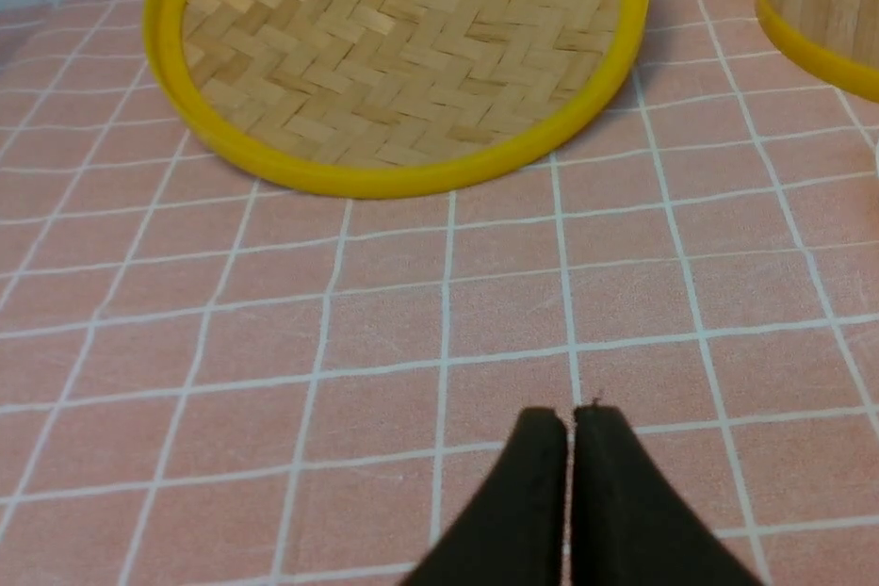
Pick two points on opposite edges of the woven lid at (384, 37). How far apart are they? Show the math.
Real size ≈ 22.3 cm
Opposite edges: (184, 37), (612, 37)
Apparent size = 612 - 184 = 428 px
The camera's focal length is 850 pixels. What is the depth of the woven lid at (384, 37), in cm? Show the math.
Depth = focal length * real size / apparent size = 850 * 22.3 / 428 = 44.3 cm
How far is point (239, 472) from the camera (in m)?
0.28
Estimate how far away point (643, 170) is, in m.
0.39
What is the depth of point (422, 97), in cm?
43.4
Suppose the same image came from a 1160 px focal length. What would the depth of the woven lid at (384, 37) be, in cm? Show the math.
Depth = focal length * real size / apparent size = 1160 * 22.3 / 428 = 60.4 cm
